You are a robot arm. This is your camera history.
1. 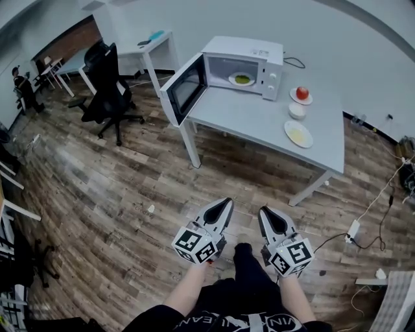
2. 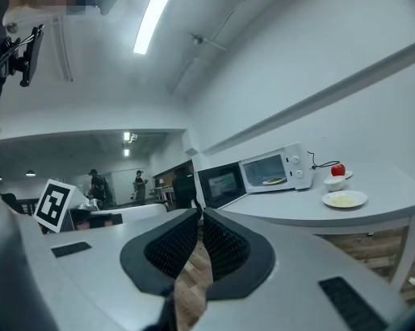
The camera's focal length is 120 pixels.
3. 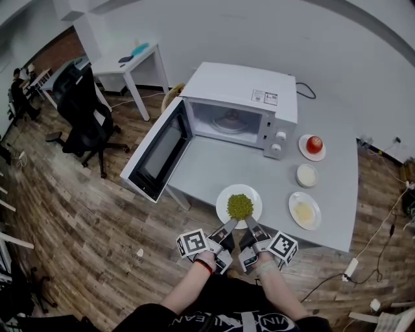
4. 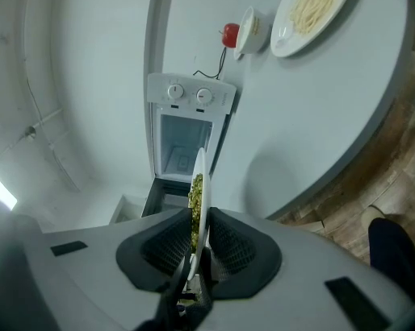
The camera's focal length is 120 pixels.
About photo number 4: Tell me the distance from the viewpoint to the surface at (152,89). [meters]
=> 0.27 metres
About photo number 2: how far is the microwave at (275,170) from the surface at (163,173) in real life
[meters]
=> 4.27 metres
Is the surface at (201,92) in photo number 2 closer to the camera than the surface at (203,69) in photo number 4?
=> No
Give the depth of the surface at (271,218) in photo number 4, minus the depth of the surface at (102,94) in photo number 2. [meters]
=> -1.58 metres
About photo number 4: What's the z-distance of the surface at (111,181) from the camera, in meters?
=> 2.21 metres
